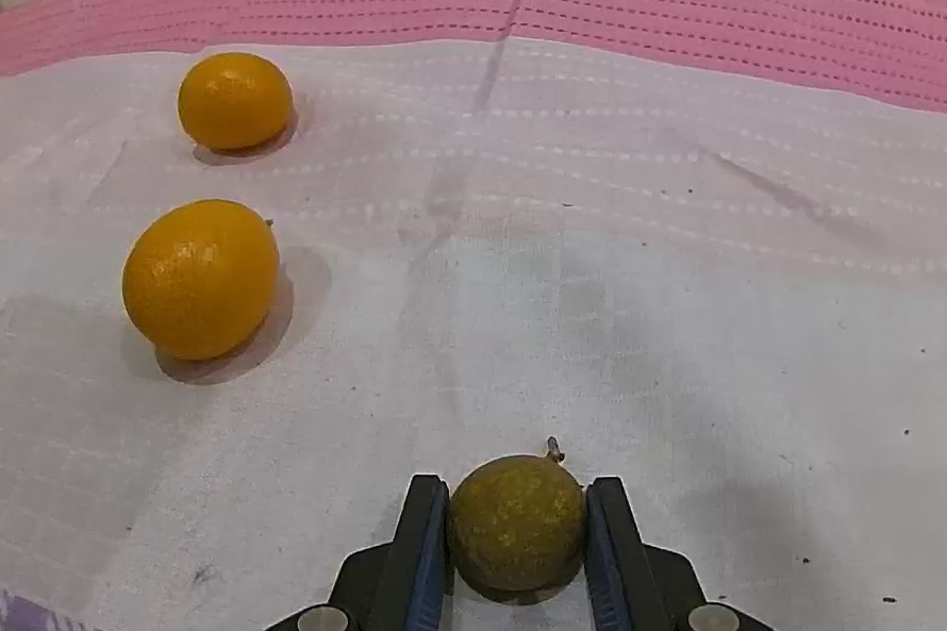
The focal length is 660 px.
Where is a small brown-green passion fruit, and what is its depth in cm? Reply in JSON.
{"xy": [515, 515], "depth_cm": 10.2}
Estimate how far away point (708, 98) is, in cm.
23.0
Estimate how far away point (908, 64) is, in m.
0.269
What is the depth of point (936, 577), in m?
0.115
